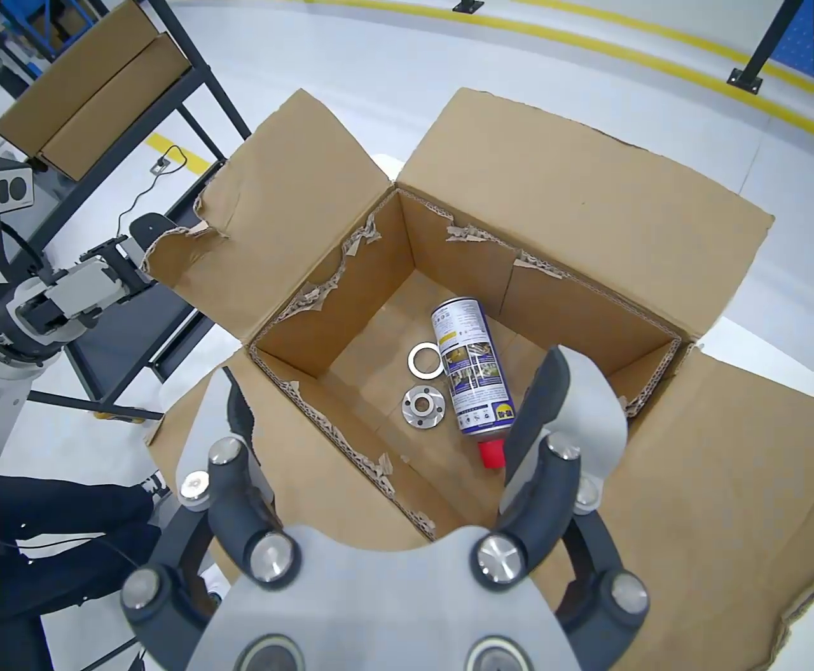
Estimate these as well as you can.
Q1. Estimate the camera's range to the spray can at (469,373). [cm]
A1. 33.8 cm

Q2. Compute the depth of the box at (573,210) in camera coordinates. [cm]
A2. 25.7 cm

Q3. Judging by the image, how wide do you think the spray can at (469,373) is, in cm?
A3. 6.2 cm

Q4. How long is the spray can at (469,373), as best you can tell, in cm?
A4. 19.1 cm

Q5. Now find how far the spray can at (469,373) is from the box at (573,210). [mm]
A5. 188 mm

